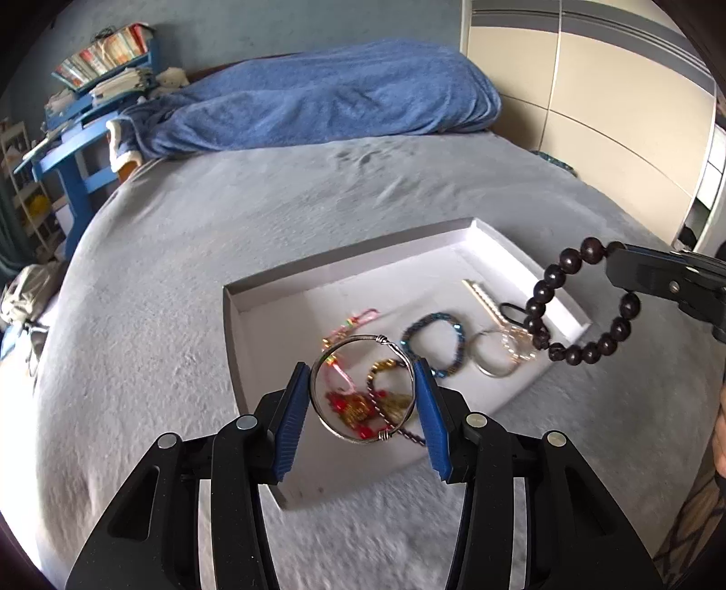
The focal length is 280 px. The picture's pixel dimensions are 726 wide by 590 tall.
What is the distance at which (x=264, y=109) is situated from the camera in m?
0.683

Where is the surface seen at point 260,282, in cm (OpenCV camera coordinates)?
(-9.2, -1.5, 23.9)

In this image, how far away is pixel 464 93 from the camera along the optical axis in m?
0.716

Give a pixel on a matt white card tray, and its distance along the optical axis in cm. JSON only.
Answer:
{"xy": [272, 290], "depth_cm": 25.0}

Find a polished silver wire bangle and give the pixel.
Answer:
(363, 387)

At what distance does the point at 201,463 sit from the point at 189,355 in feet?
0.615

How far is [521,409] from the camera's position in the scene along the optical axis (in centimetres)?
18.3

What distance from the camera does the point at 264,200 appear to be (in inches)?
16.47

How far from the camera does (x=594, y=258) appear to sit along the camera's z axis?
98 millimetres

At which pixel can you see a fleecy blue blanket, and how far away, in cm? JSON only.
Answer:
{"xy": [327, 100], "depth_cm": 70.3}

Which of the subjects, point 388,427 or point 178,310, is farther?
point 178,310

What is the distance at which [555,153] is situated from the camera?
105.6 centimetres

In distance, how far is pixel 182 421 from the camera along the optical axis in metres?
0.172

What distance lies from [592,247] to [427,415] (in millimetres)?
108

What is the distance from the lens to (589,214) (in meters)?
0.437

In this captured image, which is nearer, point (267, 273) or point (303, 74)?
point (267, 273)

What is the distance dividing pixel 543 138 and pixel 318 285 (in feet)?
5.130

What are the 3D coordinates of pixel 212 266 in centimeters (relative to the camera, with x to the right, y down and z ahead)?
(-18.4, -4.1, 30.4)

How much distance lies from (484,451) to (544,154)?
4.878ft

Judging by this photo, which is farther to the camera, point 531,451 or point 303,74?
point 303,74
